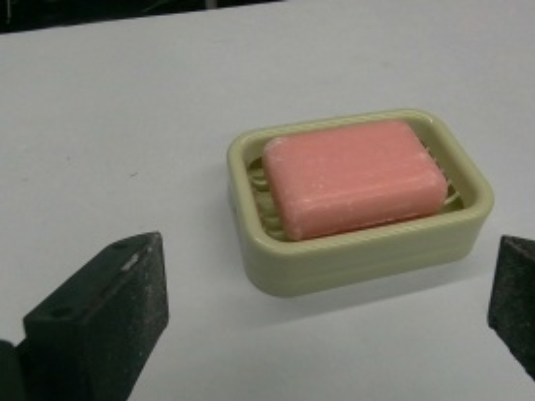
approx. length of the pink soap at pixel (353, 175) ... 7.6cm
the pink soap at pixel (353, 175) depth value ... 18.9cm
